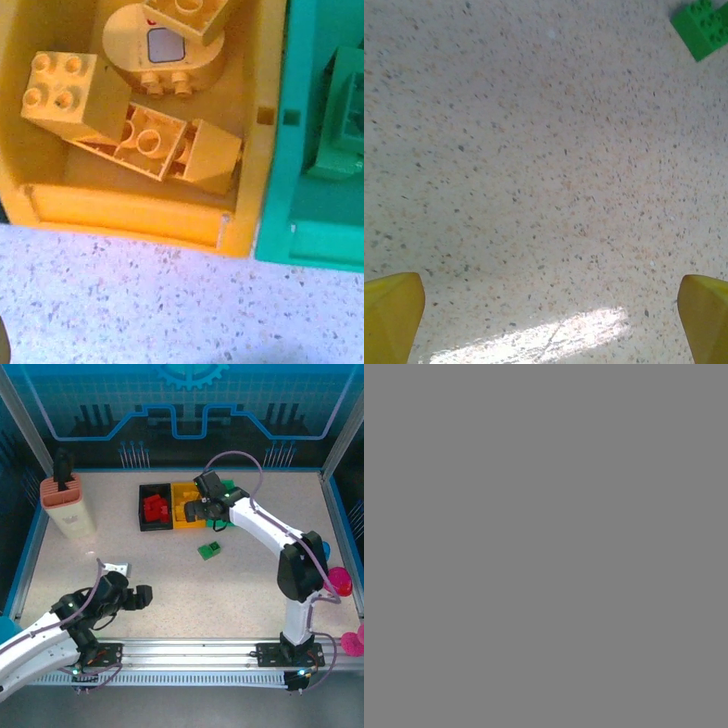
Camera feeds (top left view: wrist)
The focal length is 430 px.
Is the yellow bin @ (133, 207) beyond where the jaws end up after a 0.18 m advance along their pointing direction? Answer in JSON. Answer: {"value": false}
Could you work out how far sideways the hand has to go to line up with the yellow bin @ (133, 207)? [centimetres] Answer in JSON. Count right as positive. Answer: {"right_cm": -3.8}
